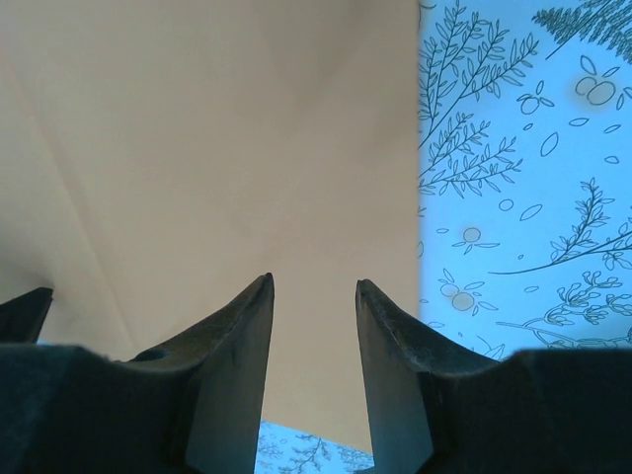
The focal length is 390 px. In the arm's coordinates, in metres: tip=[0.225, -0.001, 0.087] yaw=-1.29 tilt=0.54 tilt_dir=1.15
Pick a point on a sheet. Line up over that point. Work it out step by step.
Sheet: pixel (197, 148)
Spot straight below the gripper: (375, 205)
Gap right in the image ≈ -0.113 m
Gap up in the image ≈ 0.018 m
Image right, in the arm's axes = (cos(yaw), sin(yaw)) = (cos(-1.29), sin(-1.29)) = (0.277, -0.961)
Image up, in the arm's axes = (-sin(yaw), cos(yaw)) = (0.961, 0.277)
Move = gap right * image right + gap up * image up = -0.113 * (0.277, -0.961) + 0.018 * (0.961, 0.277) = (-0.014, 0.114) m
New position = tip + move = (0.225, -0.001) + (-0.014, 0.114) = (0.211, 0.113) m
Distance to move = sqrt((-0.014)^2 + 0.114^2) = 0.115 m
Lined up already (within 0.02 m)? 0.115 >= 0.02, so no
